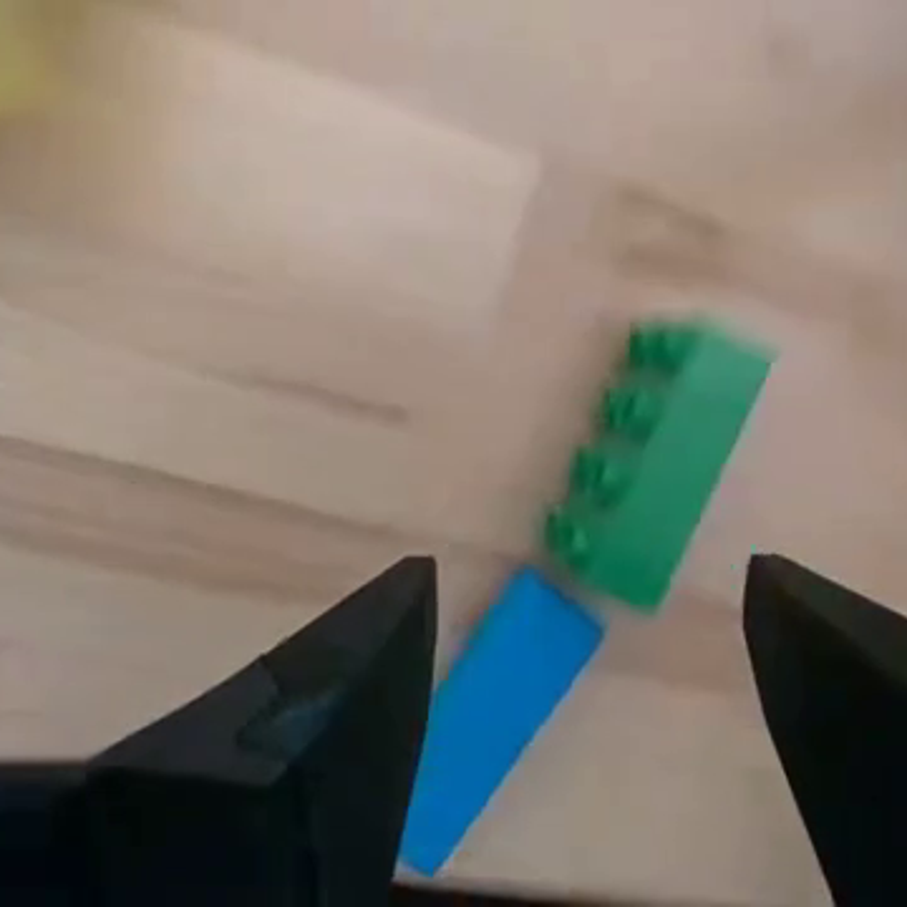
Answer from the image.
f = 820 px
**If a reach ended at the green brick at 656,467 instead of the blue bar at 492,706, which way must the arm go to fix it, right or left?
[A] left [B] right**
A

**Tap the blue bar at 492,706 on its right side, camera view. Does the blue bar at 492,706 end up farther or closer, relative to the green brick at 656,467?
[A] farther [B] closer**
A

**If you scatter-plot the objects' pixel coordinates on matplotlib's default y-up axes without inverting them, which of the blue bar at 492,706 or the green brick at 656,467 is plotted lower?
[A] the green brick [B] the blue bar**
A

